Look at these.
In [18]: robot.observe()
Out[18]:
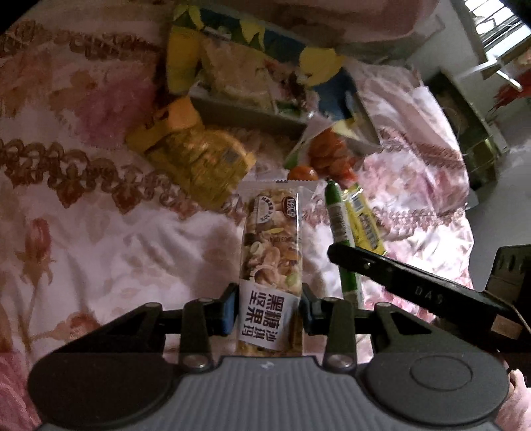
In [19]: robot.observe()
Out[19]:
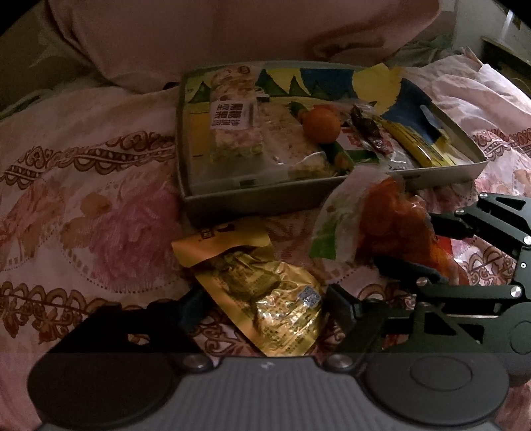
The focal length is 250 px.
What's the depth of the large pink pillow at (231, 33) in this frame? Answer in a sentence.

The large pink pillow at (231, 33) lies at roughly 39.4 cm from the camera.

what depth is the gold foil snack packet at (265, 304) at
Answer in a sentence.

Looking through the camera, the gold foil snack packet at (265, 304) is about 13.7 cm away.

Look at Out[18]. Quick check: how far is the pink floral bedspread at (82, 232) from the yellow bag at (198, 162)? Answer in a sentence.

The real-world distance between the pink floral bedspread at (82, 232) and the yellow bag at (198, 162) is approximately 11.0 cm.

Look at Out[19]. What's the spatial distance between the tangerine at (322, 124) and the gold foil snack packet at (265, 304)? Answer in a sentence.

The vector from the tangerine at (322, 124) to the gold foil snack packet at (265, 304) has a length of 15.6 cm.

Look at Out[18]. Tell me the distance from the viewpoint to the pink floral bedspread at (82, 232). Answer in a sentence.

The range from the camera to the pink floral bedspread at (82, 232) is 13.7 cm.

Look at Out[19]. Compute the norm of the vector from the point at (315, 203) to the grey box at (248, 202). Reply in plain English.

Straight-line distance, the point at (315, 203) to the grey box at (248, 202): 5.4 cm.

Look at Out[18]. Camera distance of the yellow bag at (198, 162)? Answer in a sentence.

From the lens, the yellow bag at (198, 162) is about 19.7 cm away.

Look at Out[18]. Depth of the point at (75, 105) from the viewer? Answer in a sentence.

From where the picture was taken, the point at (75, 105) is about 14.8 cm away.

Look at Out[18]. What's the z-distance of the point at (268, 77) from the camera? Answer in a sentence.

The camera is separated from the point at (268, 77) by 31.7 cm.

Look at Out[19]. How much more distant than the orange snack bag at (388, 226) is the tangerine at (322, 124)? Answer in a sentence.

Relative to the orange snack bag at (388, 226), the tangerine at (322, 124) is further back by 4.2 cm.

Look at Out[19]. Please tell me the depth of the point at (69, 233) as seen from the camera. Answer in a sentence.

The point at (69, 233) lies at roughly 15.5 cm from the camera.

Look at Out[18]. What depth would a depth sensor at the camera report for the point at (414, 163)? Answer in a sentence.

The estimated depth of the point at (414, 163) from the camera is 45.1 cm.

